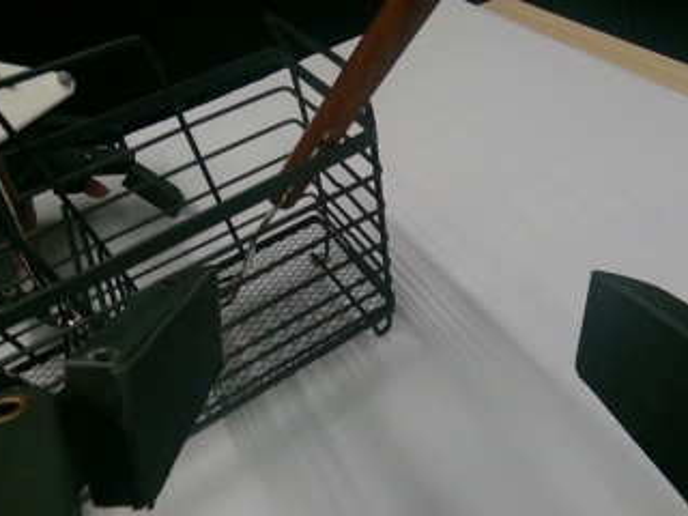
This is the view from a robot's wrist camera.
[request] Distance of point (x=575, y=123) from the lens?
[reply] 336 millimeters
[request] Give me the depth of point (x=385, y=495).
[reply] 197 millimeters
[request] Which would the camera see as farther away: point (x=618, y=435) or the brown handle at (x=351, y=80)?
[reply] point (x=618, y=435)
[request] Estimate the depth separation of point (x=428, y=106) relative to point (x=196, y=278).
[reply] 286 millimeters
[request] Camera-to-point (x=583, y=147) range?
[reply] 318 millimeters
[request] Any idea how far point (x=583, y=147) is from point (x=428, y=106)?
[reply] 121 millimeters
